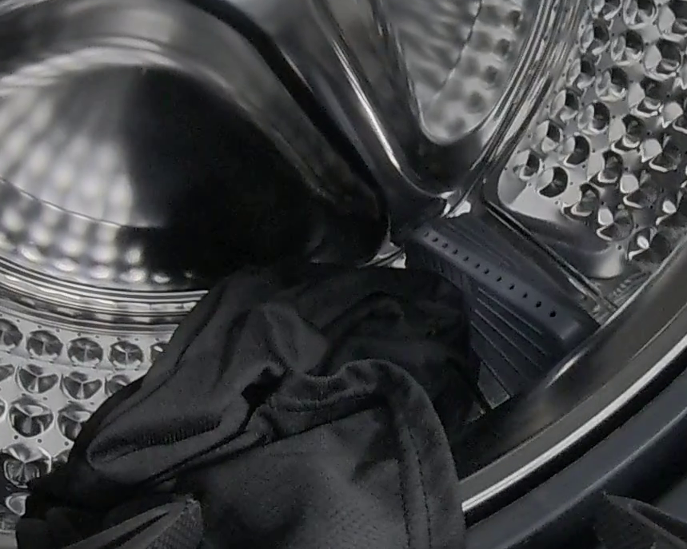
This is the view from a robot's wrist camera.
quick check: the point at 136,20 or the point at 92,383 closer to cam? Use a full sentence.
In the depth comparison of the point at 136,20 and the point at 92,383, the closer one is the point at 136,20.
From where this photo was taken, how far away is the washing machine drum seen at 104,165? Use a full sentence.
The image puts the washing machine drum seen at 104,165 at a depth of 22.1 cm.
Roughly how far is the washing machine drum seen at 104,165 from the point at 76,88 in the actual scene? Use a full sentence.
The distance of the washing machine drum seen at 104,165 from the point at 76,88 is about 4.6 cm.
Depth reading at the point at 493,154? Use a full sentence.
The camera is separated from the point at 493,154 by 30.0 cm.
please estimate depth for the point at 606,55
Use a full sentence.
Along the camera's viewing axis, the point at 606,55 is 21.9 cm out.
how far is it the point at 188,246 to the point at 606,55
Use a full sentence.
From the point at 188,246 to the point at 606,55 it is 30.1 cm.
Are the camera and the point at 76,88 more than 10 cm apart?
Yes
